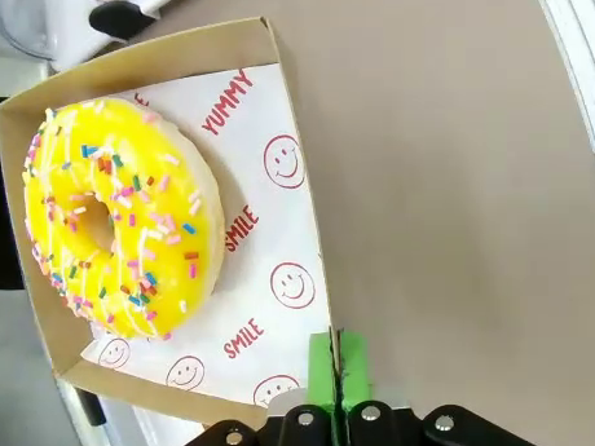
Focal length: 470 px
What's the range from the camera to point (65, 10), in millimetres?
544 millimetres
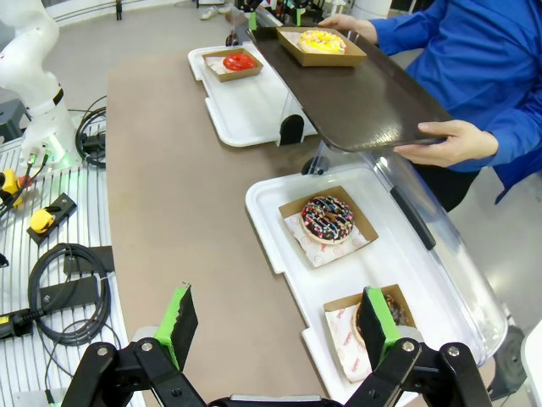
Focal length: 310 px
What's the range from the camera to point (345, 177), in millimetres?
624 millimetres
